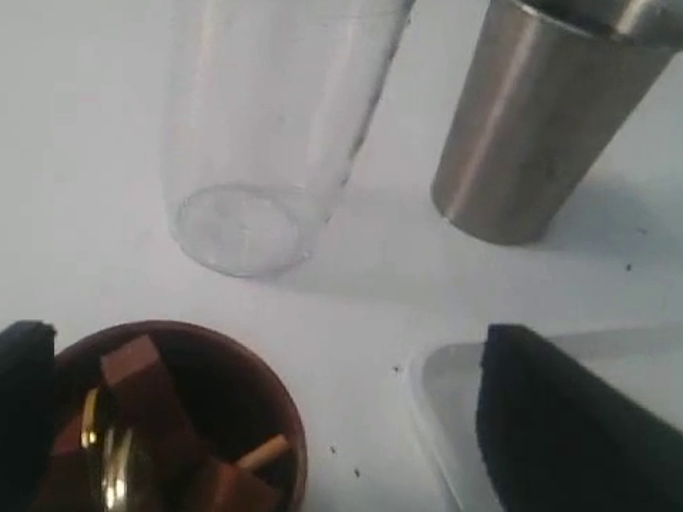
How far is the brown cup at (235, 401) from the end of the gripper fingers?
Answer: 3.0 in
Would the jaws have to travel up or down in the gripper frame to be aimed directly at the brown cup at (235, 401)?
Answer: down
